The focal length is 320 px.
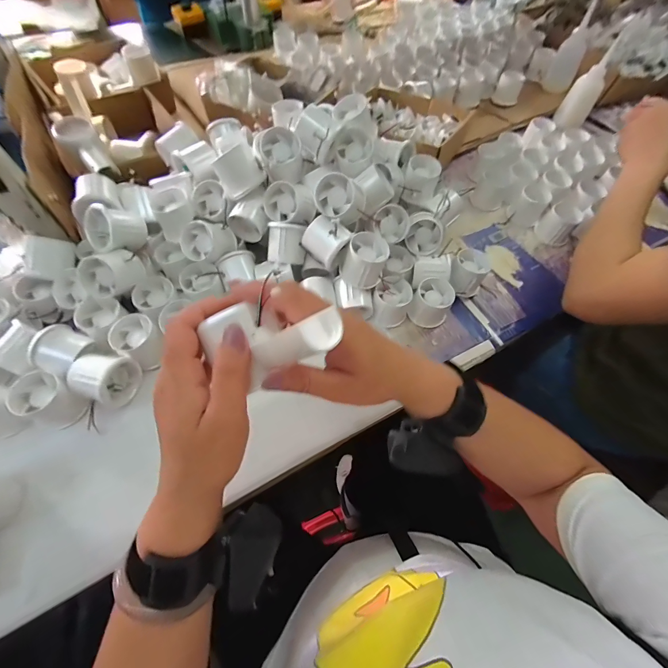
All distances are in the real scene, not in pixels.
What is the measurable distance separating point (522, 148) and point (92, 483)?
908mm

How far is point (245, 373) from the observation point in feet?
0.684

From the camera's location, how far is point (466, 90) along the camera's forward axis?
0.748 meters

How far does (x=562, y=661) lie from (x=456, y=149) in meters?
0.714

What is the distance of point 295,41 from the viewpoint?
78.8 centimetres

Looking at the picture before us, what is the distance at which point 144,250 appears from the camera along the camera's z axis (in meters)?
0.448

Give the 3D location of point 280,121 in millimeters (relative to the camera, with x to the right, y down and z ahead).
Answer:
(-89, -357, 543)

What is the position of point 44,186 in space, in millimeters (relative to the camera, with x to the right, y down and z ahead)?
(-391, -199, 436)

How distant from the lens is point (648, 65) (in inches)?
29.02

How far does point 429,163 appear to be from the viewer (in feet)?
1.633

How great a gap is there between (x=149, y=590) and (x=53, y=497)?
0.749 ft

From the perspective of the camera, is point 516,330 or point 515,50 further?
point 515,50

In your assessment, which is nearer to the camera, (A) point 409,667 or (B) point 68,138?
(A) point 409,667

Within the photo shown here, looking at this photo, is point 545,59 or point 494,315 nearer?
point 494,315

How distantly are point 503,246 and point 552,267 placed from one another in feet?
0.279

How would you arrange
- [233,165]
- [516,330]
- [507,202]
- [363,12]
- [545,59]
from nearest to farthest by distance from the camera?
[233,165] < [516,330] < [507,202] < [545,59] < [363,12]

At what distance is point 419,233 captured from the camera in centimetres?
46.9

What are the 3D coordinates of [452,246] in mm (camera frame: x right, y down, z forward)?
(204, -151, 557)

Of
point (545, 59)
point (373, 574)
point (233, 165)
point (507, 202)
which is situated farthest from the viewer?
point (545, 59)

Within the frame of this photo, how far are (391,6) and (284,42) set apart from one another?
1.818 feet

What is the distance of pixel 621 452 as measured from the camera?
55.7 cm

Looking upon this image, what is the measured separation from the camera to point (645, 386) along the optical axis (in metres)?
0.500

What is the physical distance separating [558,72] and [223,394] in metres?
1.098
